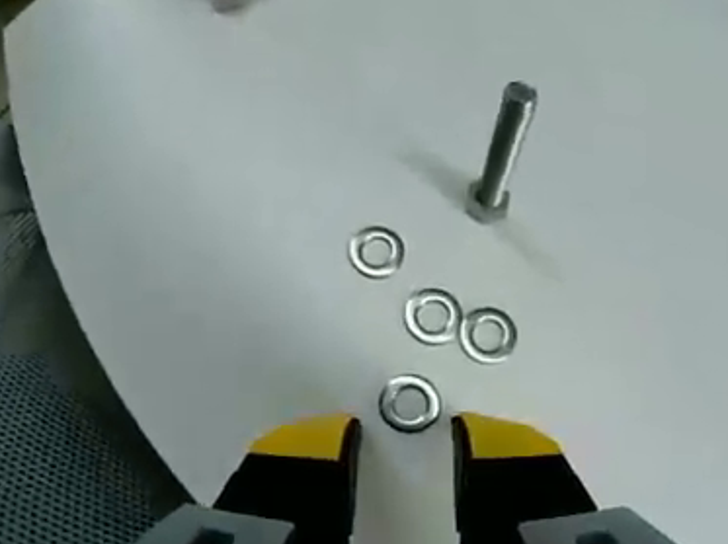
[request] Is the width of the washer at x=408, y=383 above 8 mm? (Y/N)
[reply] Y.
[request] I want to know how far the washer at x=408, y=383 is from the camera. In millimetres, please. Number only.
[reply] 131
